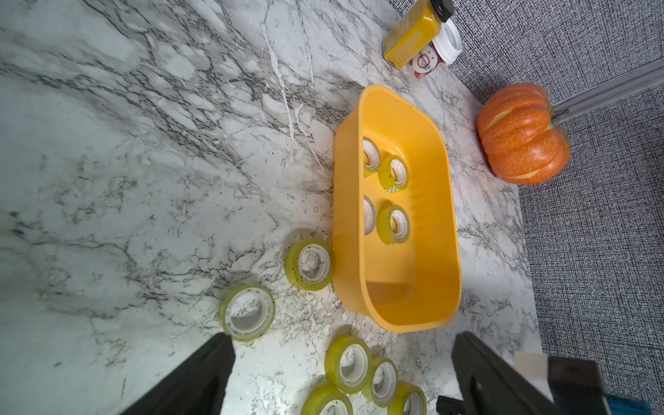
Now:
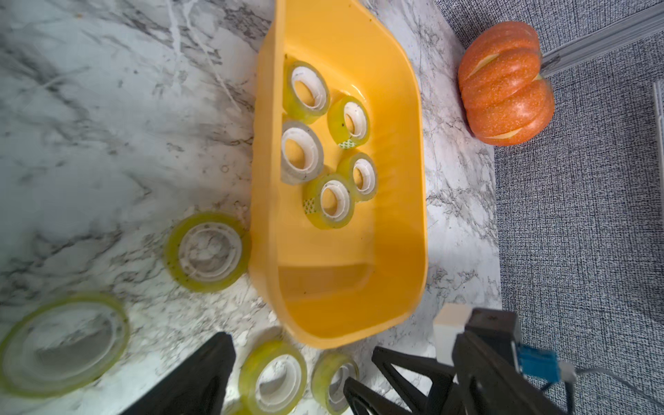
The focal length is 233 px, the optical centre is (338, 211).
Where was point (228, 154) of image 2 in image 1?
[318, 199]
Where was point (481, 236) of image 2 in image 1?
[512, 267]
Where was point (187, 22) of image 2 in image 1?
[297, 120]
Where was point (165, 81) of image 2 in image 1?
[286, 156]
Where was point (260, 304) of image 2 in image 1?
[337, 306]
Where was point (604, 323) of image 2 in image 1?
[655, 361]
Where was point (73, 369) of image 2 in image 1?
[245, 329]
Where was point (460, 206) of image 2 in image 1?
[488, 239]
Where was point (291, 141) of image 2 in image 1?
hidden
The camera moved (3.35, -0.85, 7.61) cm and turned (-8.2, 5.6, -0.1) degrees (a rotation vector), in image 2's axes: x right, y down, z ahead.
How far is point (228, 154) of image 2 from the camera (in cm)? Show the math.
Same point in image 1: (318, 199)
Lens distortion: small
With the camera's turn undone = (318, 199) rotated by (8.2, -5.6, 0.1) degrees = (294, 165)
Parallax in x = 294 − 228 = 66 px
Pixels from centre = 294 − 338 = -44 px
Depth = (focal length × move right − pixels from centre × move ahead) / parallax = (233 × 3.35 − (-44) × 7.61) / 66 = (780.55 − (-334.84)) / 66 = 1115.39 / 66 = 16.9 cm
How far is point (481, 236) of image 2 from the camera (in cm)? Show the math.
Same point in image 1: (512, 267)
Lens distortion: small
With the camera's turn undone = (512, 267) rotated by (8.2, -5.6, 0.1) degrees = (475, 231)
Parallax in x = 475 − 481 = -6 px, too small to triangulate
Estimated depth ≈ 50.6 cm
